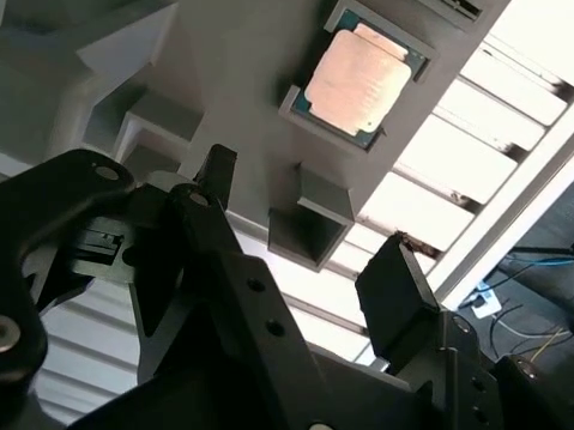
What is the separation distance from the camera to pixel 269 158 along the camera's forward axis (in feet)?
0.901

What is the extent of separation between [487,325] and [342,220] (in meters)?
1.356

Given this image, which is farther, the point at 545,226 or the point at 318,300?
the point at 545,226

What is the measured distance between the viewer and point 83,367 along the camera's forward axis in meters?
0.366

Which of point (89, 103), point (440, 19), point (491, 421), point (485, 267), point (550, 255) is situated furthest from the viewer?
point (550, 255)

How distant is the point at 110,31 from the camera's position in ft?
0.523

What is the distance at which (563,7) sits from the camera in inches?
9.57

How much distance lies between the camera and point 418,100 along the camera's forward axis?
0.845ft

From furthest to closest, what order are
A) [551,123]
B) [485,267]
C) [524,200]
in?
[485,267]
[524,200]
[551,123]

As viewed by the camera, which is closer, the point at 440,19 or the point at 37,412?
the point at 37,412

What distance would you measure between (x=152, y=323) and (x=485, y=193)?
0.246m

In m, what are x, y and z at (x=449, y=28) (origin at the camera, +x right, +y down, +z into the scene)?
(0.081, -0.093, 0.240)

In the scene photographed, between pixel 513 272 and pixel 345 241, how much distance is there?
1118 mm

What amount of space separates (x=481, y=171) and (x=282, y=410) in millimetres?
257

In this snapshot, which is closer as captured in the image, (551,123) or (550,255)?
(551,123)

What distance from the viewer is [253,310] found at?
7.9cm

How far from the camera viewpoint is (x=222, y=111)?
261 millimetres

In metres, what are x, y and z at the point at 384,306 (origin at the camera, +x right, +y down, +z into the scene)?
(0.028, 0.027, 0.137)

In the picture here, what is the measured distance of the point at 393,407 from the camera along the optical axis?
0.276ft

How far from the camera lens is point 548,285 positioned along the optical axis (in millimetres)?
1336

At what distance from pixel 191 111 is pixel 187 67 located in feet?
0.076

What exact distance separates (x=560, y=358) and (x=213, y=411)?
173.8 cm

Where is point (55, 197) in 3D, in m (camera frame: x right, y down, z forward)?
(-0.044, -0.003, 0.088)
